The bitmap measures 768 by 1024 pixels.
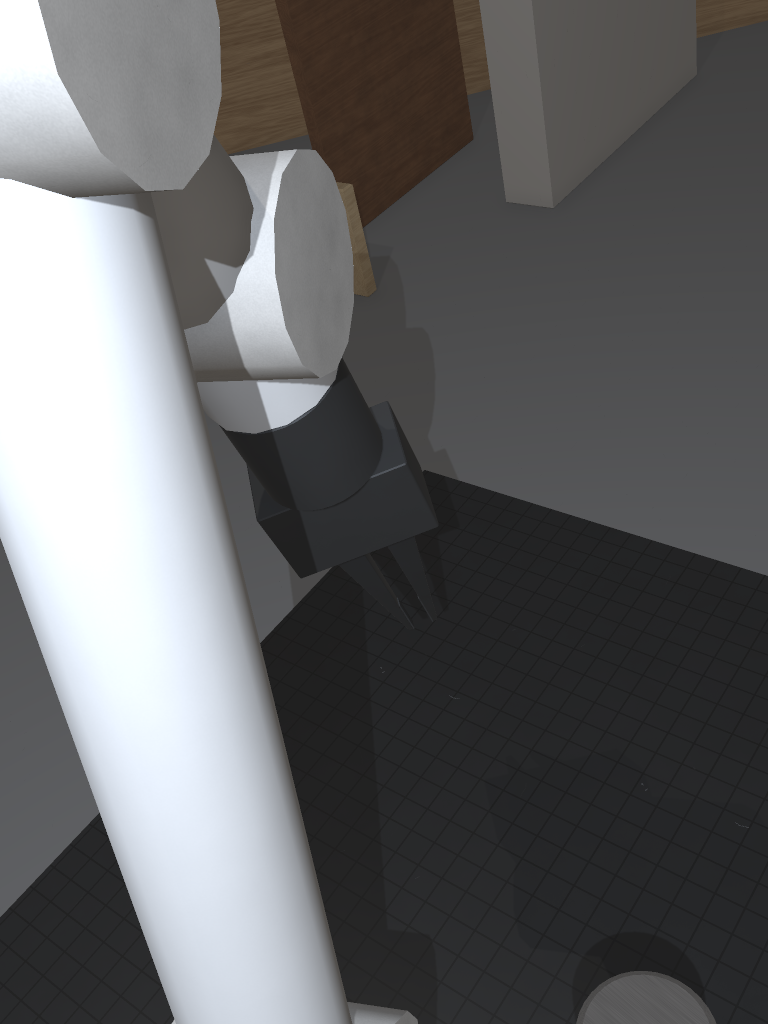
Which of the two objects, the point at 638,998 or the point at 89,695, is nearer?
the point at 89,695

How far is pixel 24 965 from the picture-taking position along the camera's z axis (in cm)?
78.6

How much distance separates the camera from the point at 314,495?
22.08 inches

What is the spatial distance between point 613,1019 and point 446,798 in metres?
0.266

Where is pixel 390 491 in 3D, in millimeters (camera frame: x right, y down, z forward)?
(4, -11, 588)

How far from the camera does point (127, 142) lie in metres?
0.273

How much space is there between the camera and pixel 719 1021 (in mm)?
663

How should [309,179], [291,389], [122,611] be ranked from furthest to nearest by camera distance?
[291,389], [309,179], [122,611]

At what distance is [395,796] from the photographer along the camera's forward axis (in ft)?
2.725

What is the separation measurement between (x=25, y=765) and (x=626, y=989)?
145.2cm

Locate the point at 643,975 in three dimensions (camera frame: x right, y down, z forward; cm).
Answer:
(13.9, 24.9, 58.3)

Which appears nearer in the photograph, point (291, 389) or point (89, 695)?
point (89, 695)

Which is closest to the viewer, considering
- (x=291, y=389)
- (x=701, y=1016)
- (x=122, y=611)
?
(x=122, y=611)

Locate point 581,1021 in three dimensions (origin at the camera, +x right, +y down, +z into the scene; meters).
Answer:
(0.104, 0.269, 0.573)

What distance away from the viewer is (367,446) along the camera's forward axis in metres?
0.562

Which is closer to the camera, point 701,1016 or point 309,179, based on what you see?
point 309,179

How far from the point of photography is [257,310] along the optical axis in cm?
43.2

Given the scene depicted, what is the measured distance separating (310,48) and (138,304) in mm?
2641

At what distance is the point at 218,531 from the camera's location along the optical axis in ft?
1.177

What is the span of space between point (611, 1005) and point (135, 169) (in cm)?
49.4

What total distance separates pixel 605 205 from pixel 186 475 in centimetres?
274.7

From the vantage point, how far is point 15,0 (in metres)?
0.239

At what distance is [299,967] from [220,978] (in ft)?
0.110
